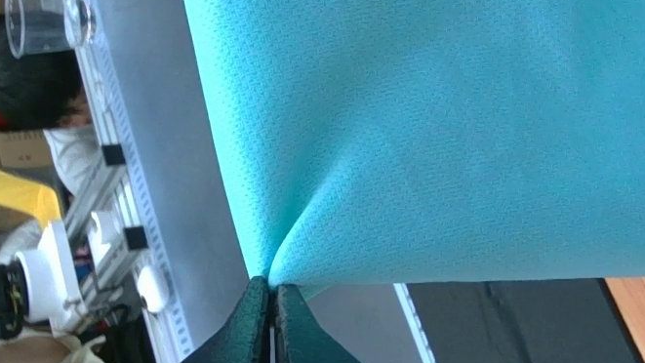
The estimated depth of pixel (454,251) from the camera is 14.5 cm.
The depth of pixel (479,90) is 15.3 cm.
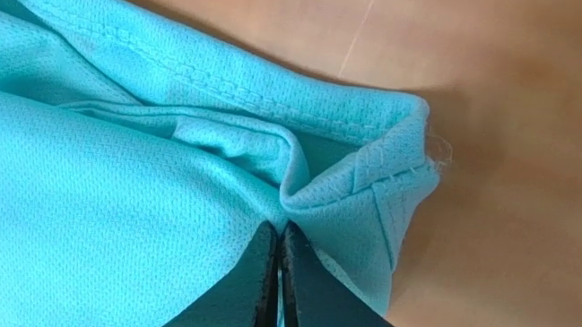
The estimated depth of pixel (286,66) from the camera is 14.0 cm.
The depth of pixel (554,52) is 11.4 cm.
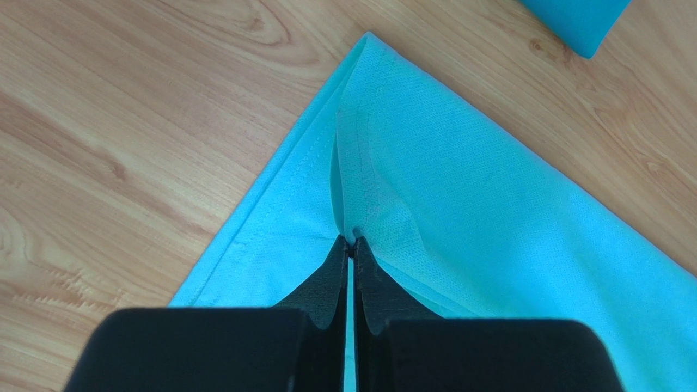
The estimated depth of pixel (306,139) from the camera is 20.4 cm.
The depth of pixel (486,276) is 23.6 cm.
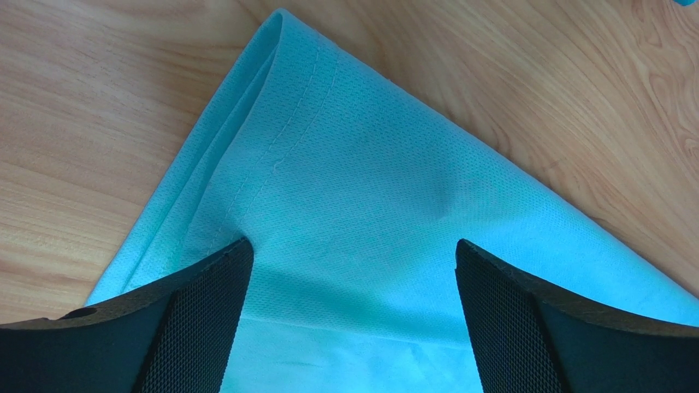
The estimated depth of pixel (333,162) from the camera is 12.9 cm.
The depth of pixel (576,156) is 16.2 cm.
